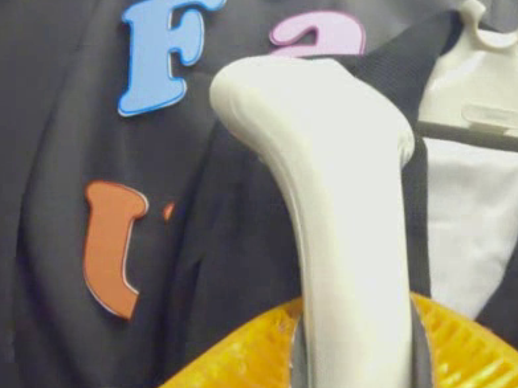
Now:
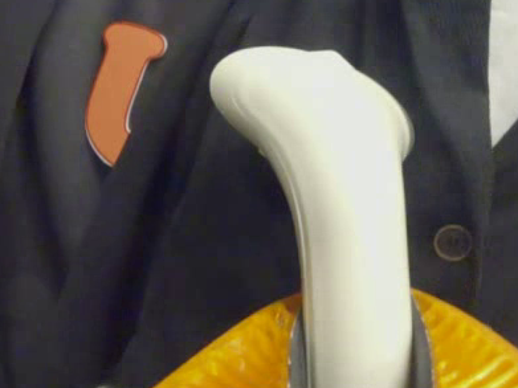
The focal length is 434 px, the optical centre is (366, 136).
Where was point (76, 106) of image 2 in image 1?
[73, 262]
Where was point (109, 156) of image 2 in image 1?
[115, 309]
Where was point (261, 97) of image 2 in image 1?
moved
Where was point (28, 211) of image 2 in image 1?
[46, 355]
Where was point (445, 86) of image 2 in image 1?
hidden
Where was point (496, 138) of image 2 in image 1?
hidden
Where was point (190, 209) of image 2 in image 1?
out of view
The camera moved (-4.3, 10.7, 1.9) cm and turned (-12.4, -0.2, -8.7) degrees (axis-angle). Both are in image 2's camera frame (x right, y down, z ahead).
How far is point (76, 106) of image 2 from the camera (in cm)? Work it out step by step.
Match in image 1: (73, 262)
Lens distortion: too large to triangulate
Depth by eye ≈ 70.2 cm
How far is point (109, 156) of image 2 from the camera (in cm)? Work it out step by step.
Match in image 1: (115, 309)
Lens distortion: too large to triangulate
Depth by eye ≈ 70.5 cm
